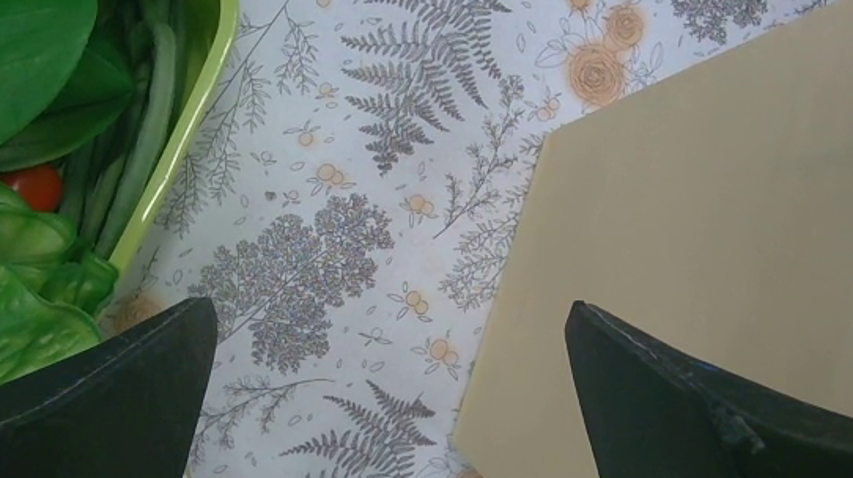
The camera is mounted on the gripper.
1. Robot self-check: advance 2 in in gripper direction; still short of the paper bag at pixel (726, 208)?
[1] Yes [2] No
[1]
2. Relative to the gripper, how far over to the left or right is the paper bag?
[1] left by 4.5 in [2] right by 4.5 in
[2]
